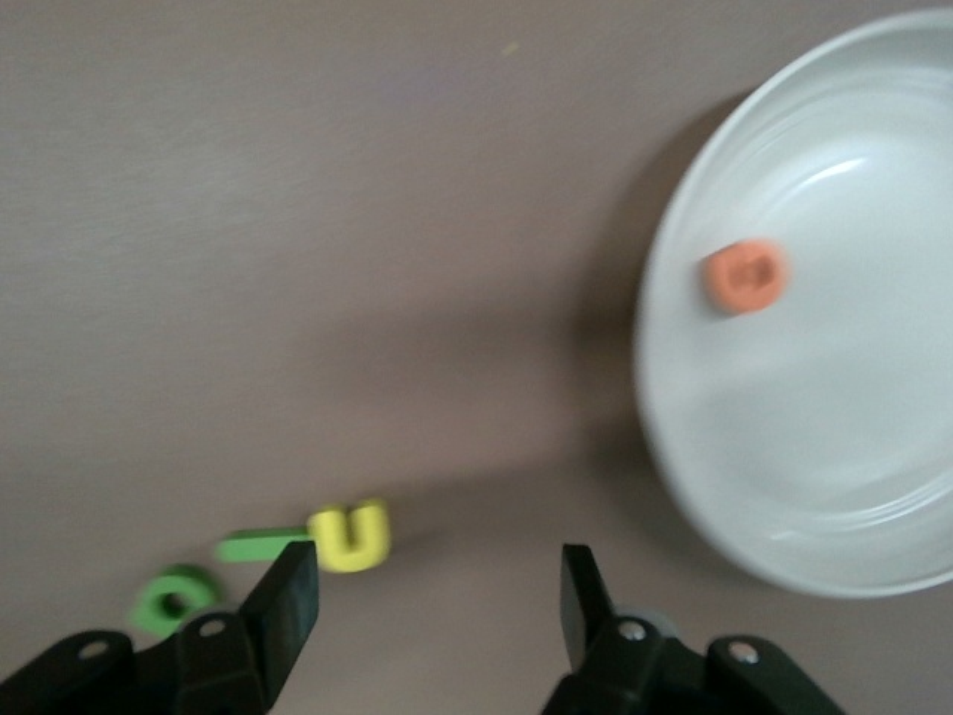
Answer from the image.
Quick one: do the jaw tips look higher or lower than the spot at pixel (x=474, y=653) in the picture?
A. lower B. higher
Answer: B
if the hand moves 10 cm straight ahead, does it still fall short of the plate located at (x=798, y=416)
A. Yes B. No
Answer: B
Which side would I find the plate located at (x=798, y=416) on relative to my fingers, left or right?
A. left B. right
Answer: B
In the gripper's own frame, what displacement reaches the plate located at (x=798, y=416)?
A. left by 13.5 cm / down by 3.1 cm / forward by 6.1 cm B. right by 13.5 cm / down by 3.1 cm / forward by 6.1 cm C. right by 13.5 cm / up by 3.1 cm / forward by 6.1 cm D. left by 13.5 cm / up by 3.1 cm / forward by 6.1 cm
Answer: C
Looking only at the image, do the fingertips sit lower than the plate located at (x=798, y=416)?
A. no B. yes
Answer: B
